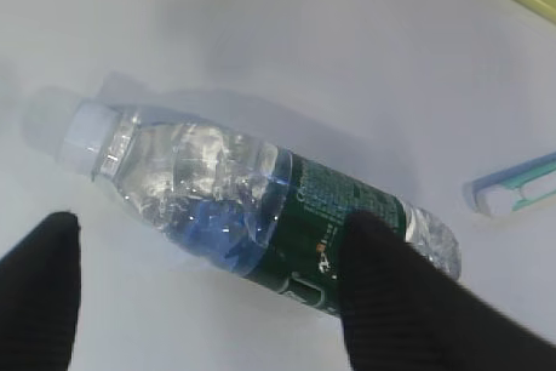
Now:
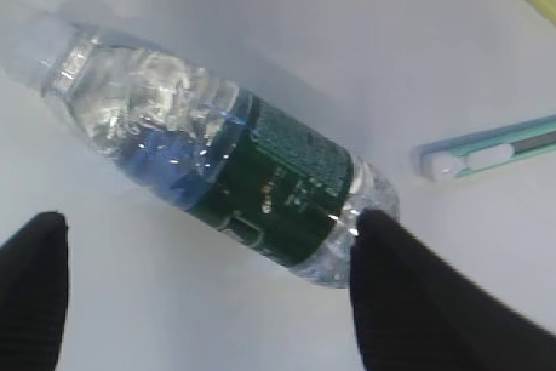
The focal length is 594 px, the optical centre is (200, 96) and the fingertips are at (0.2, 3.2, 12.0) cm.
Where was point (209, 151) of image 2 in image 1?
[258, 215]
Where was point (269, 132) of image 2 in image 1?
[314, 190]
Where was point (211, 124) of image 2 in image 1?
[256, 187]
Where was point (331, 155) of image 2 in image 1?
[380, 205]
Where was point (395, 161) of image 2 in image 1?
[447, 201]
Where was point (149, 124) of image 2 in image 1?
[196, 195]
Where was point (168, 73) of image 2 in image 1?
[209, 145]
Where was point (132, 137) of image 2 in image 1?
[182, 211]
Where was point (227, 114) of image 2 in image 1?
[270, 176]
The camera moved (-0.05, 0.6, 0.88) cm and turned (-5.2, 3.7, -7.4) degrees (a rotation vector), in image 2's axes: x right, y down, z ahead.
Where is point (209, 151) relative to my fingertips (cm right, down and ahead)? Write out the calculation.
Match in image 1: (258, 215)
Lens distortion: small
Without the rotation = (258, 215) rotated by (5.2, -3.7, 7.4) degrees = (207, 163)
Parallax in y = 163 − 151 = 12 px
Pixels from centre = 163 − 96 = 67 px
Depth = (focal length × move down − pixels from centre × move ahead) / parallax = (594 × 0.6 − 67 × 0.88) / 12 = (356.4 − 58.96) / 12 = 297.44 / 12 = 24.8 cm
Right of the camera = (x − centre x) × depth / focal length = (209 − 200) × 24.8 / 594 = 0.4 cm
Down from the camera = (y − centre y) × depth / focal length = (151 − 96) × 24.8 / 594 = 2.3 cm
Offset = (right, down, depth) − fingertips = (0.4, 2.3, 24.8) − (0.2, 3.2, 12.0) = (0.2, -0.9, 12.8) cm
Between the fingers? no
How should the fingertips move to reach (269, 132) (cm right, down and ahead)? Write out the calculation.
Match in image 1: (314, 190)
Lens distortion: small, but the parallax is too slight for a reliable depth
Depth ≈ 24.6 cm
Right of the camera = (x − centre x) × depth / focal length = (269 − 200) × 24.6 / 594 = 2.9 cm
Down from the camera = (y − centre y) × depth / focal length = (132 − 96) × 24.6 / 594 = 1.5 cm
Offset = (right, down, depth) − fingertips = (2.9, 1.5, 24.6) − (0.2, 3.2, 12.0) = (2.7, -1.7, 12.6) cm
Between the fingers? no
